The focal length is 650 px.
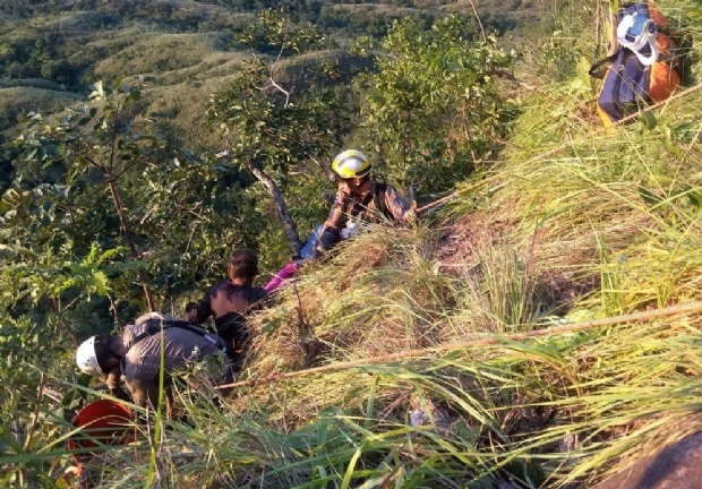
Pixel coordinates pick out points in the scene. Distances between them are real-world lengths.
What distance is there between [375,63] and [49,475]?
5969 millimetres

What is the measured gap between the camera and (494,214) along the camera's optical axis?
11.1ft

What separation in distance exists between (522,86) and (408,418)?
413 cm

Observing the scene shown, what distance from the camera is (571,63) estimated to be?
5113 millimetres

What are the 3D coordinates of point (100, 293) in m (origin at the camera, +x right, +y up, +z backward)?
(-1.00, -0.20, -2.56)

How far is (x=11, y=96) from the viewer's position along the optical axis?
3306cm

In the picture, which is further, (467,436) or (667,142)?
(667,142)

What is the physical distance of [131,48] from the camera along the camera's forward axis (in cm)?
4388

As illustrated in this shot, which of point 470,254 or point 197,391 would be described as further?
point 470,254

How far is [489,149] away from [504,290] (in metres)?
3.10

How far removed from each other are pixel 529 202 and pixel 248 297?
1655mm

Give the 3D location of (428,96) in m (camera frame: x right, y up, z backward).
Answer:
(0.70, 1.34, -5.86)

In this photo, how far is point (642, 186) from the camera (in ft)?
7.96

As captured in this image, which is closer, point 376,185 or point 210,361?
point 210,361

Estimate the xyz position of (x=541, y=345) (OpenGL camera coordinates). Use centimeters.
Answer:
(53, -28, -181)

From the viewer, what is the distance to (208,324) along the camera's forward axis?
13.0ft

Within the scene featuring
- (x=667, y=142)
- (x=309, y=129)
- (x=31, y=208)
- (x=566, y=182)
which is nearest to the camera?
(x=667, y=142)

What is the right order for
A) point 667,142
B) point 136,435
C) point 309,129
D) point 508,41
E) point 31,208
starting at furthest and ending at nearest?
point 508,41 > point 309,129 > point 31,208 > point 667,142 > point 136,435

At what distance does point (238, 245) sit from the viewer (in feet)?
17.1

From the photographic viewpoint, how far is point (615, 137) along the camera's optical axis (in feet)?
10.2

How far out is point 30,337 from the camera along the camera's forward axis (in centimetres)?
282

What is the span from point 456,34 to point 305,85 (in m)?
2.55

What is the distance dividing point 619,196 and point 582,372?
2.75ft
